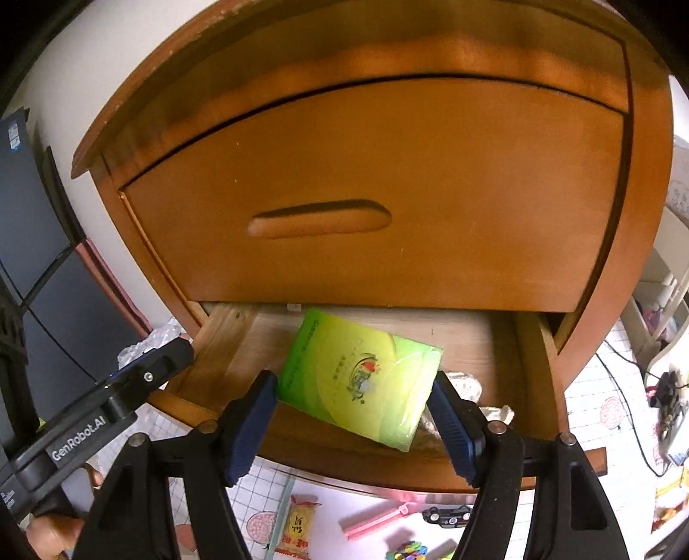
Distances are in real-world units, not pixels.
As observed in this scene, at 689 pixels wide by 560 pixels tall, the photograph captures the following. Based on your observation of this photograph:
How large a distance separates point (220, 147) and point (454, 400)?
184 mm

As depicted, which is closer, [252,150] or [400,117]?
[400,117]

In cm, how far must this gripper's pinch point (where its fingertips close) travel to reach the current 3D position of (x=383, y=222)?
8.9

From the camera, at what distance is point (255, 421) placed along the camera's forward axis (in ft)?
0.275

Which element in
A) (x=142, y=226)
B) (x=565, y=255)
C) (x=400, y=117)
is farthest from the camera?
(x=142, y=226)

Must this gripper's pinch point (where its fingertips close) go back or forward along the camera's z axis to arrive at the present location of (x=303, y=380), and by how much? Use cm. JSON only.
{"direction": "back", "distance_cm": 2.2}

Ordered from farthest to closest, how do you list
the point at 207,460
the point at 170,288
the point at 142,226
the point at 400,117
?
1. the point at 170,288
2. the point at 142,226
3. the point at 400,117
4. the point at 207,460

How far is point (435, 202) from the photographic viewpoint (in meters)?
0.131

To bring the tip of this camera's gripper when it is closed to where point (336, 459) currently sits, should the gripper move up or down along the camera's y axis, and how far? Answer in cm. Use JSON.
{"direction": "down", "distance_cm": 4.8}

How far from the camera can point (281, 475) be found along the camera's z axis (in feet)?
1.185

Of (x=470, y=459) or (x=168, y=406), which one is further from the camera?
(x=168, y=406)

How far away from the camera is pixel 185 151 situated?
0.440ft

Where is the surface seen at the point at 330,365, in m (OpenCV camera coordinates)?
(-0.008, 0.026, 0.108)

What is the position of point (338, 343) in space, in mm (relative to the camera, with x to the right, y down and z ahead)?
(-4, 17, 111)

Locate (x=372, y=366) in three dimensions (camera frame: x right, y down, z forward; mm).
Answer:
(9, 25, 104)

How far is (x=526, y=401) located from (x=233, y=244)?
0.984 feet

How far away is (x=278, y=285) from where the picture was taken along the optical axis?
0.211m

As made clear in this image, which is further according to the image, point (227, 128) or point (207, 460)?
point (227, 128)

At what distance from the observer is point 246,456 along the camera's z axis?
0.072m

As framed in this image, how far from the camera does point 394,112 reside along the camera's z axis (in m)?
0.101

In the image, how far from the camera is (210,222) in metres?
0.178

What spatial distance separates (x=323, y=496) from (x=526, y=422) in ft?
1.008

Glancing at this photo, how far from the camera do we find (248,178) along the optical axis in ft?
0.476

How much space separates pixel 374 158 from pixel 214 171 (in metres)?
0.106

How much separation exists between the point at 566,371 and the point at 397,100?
269mm

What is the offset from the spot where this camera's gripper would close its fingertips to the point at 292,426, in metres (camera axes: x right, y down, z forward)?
(-0.057, 0.084, 0.108)

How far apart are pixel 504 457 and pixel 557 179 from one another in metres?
0.134
